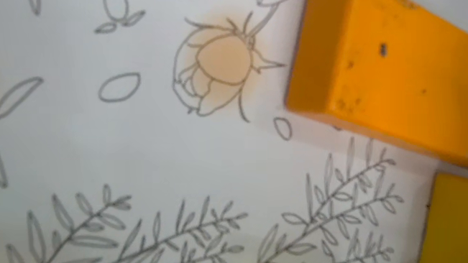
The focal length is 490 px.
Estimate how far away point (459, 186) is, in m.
0.130
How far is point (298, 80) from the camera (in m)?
0.104
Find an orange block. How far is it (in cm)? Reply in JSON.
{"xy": [393, 76], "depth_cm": 10.4}
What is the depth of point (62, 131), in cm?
8.4
